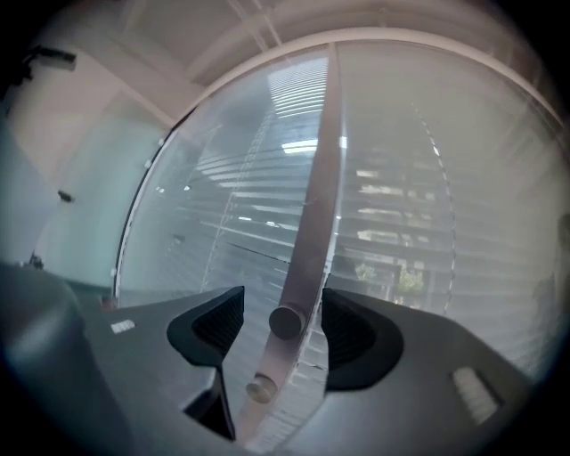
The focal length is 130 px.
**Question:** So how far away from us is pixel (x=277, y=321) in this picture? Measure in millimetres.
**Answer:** Approximately 94 millimetres.

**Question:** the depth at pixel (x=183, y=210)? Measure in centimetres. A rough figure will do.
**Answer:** 27 centimetres.

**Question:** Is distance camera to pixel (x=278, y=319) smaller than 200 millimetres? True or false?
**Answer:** True.

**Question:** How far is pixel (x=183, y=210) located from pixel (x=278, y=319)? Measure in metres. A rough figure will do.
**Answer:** About 0.31 metres.

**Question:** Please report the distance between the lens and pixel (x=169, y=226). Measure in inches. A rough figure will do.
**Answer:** Pixel (x=169, y=226) sits about 11 inches away.

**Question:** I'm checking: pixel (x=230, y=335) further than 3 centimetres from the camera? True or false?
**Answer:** True.

